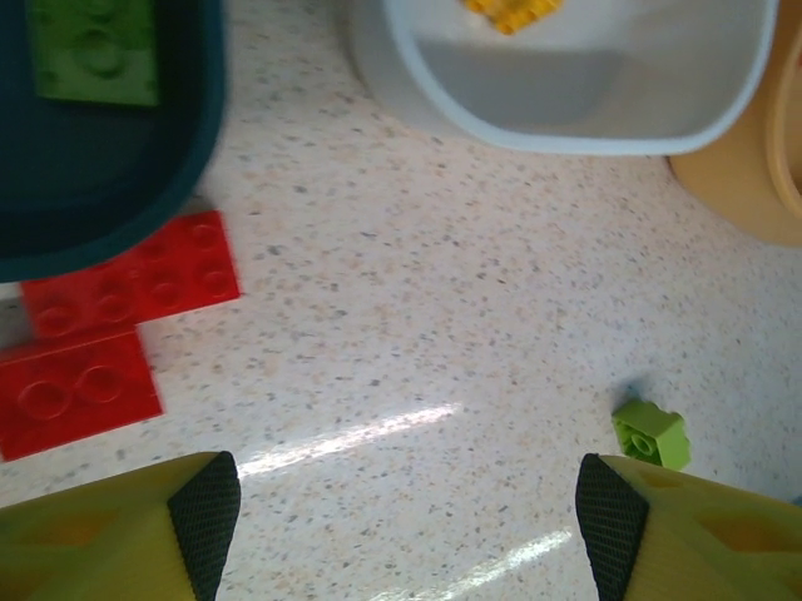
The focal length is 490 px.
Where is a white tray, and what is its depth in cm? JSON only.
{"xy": [564, 100], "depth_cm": 23.0}
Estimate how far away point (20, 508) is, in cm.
6.6
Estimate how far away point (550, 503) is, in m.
0.278
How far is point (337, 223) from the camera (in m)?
0.201
